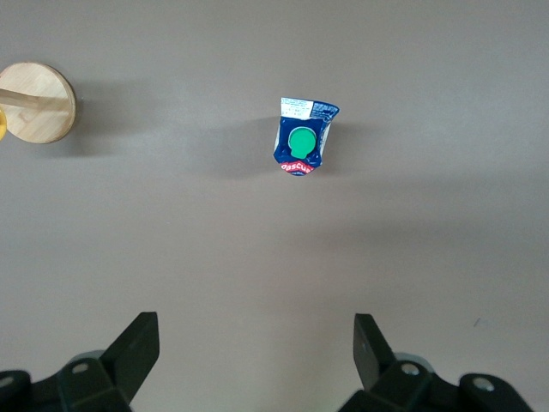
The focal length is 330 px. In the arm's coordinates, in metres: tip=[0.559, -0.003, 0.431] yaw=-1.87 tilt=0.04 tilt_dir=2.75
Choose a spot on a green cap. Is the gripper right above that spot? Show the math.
Green cap: pixel (302, 141)
Spot straight below the gripper: (272, 213)
Offset right in the image ~ 0.041 m
Offset up in the image ~ 0.112 m
Image right, in the arm's axes = (cos(yaw), sin(yaw)) = (cos(-1.87), sin(-1.87)) = (-0.295, -0.956)
Image up, in the arm's axes = (-sin(yaw), cos(yaw)) = (0.956, -0.295)
Move = offset right * image right + offset up * image up = 0.041 * (-0.295, -0.956) + 0.112 * (0.956, -0.295) = (0.095, -0.072) m
New position = tip + move = (0.559, -0.003) + (0.095, -0.072) = (0.654, -0.075) m
Distance to move = sqrt(0.095**2 + (-0.072)**2) = 0.119 m
Lined up (within 0.02 m)? 0.119 >= 0.02, so no
